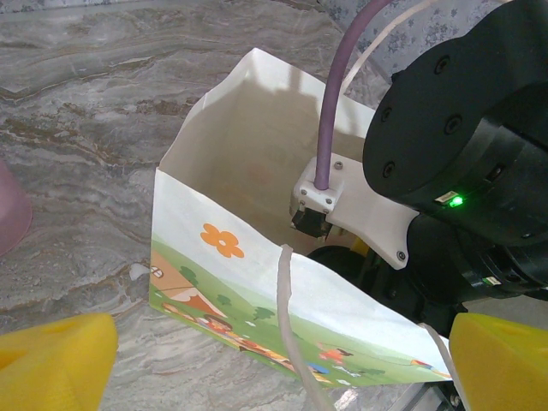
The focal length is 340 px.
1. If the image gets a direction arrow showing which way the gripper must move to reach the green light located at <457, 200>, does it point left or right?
Right.
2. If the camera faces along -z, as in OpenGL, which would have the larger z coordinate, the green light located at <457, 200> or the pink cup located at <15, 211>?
The green light.
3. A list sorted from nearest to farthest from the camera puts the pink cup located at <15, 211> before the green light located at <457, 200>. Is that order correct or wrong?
Wrong.
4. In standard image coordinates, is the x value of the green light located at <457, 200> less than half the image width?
No.
